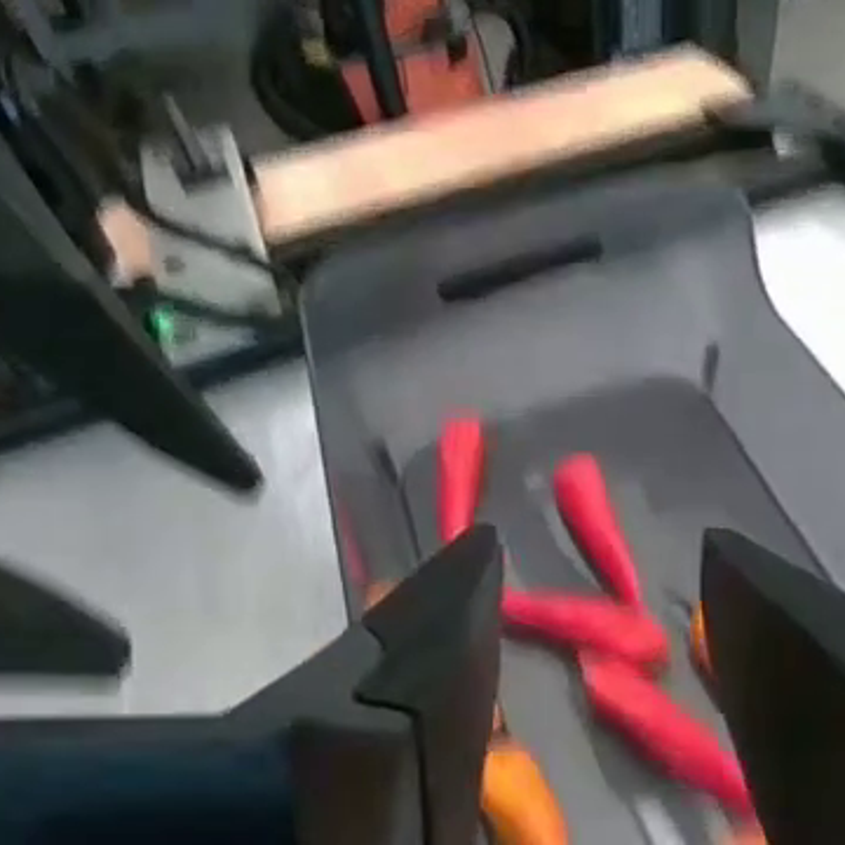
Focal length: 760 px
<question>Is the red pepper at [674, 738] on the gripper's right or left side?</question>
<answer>right</answer>
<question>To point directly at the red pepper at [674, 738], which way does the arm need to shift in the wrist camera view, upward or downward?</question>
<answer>down</answer>
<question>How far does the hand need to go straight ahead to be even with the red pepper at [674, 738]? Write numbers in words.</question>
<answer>six centimetres</answer>
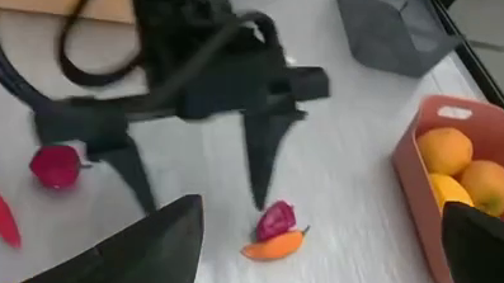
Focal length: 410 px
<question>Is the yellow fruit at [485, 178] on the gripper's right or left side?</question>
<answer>right</answer>
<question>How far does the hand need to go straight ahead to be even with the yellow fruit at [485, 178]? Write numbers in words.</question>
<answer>thirty centimetres</answer>
